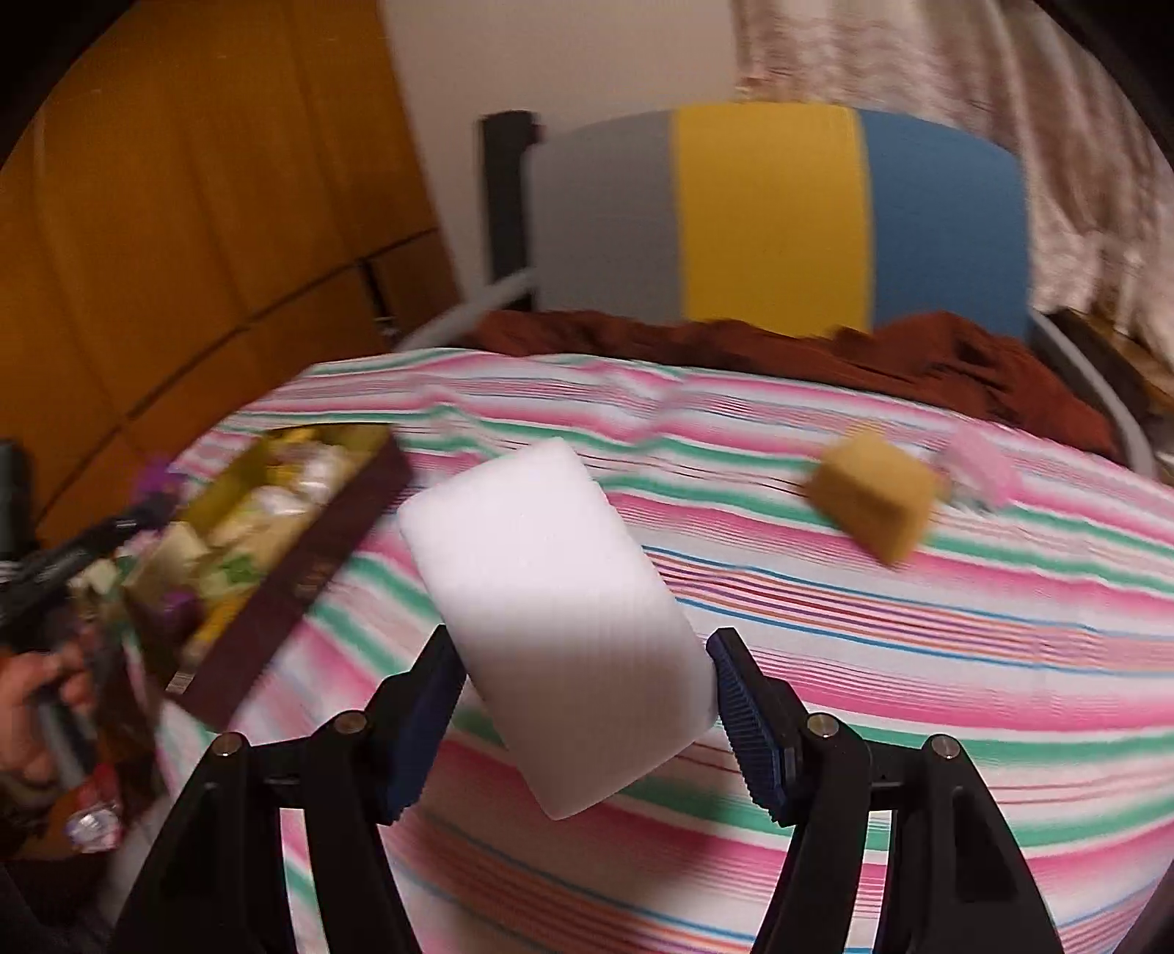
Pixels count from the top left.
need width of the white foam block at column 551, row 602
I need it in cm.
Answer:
5.3 centimetres
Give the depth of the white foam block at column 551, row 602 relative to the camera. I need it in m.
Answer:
0.107 metres
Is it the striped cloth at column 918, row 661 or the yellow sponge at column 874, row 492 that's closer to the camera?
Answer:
the striped cloth
